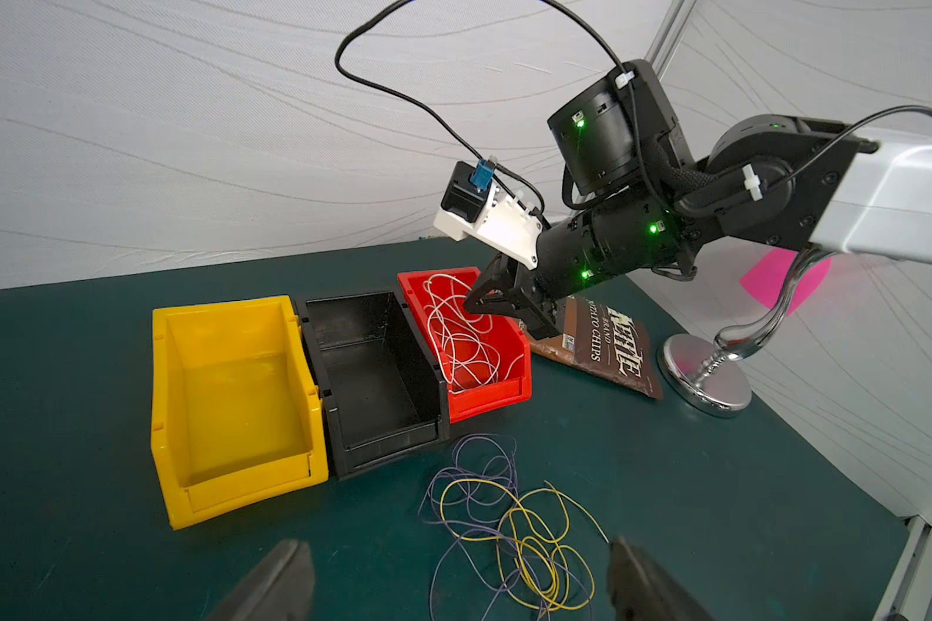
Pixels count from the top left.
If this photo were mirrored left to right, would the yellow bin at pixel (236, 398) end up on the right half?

yes

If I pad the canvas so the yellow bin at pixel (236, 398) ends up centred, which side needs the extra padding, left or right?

left

